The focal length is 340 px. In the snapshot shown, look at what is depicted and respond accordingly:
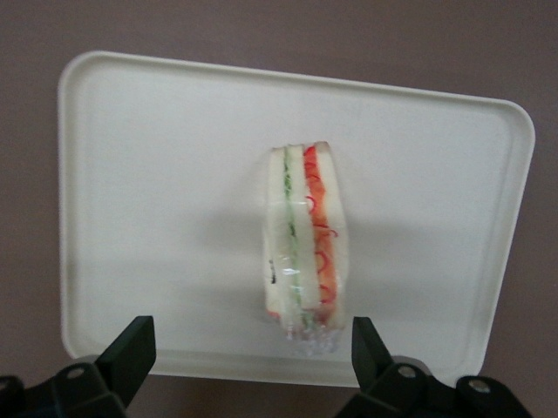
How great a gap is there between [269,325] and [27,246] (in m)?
0.218

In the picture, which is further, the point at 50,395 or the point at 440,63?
the point at 440,63

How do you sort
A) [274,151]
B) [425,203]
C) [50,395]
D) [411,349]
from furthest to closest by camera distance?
[411,349], [425,203], [274,151], [50,395]

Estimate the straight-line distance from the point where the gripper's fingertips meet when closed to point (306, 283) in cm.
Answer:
6.2

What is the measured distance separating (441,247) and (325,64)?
0.610 ft

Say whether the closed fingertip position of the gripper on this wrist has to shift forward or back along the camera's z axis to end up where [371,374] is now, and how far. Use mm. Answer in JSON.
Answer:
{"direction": "back", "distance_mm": 48}

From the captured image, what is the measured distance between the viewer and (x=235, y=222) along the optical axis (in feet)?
0.940

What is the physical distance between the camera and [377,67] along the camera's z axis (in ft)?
0.886

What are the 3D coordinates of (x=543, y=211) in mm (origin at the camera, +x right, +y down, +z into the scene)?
(233, -2, 298)

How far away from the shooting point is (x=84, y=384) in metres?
0.100

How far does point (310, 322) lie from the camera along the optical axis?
22.3cm

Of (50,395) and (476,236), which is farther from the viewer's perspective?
(476,236)

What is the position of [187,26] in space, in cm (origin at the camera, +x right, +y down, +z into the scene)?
(-7.3, -14.4, 25.9)

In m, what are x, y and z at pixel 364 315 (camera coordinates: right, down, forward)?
(0.076, 0.093, 0.308)

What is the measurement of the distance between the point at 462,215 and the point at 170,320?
0.898 feet

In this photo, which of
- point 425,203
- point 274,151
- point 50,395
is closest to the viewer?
point 50,395

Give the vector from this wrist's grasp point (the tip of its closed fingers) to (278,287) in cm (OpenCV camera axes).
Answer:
(1.0, -0.3, 5.9)

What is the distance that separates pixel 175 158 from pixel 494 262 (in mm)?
294

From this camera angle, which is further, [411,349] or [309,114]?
[411,349]

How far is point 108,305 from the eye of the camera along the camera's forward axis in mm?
295

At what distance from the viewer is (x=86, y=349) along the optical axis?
0.982 feet

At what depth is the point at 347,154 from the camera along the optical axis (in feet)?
0.919

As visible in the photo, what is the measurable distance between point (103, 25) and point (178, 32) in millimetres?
56

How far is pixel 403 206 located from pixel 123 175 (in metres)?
0.236

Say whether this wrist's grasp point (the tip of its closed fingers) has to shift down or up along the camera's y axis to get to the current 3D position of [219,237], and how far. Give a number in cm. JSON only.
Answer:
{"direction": "up", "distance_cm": 3.2}

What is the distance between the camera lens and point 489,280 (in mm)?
307

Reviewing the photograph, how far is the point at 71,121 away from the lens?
0.265 meters
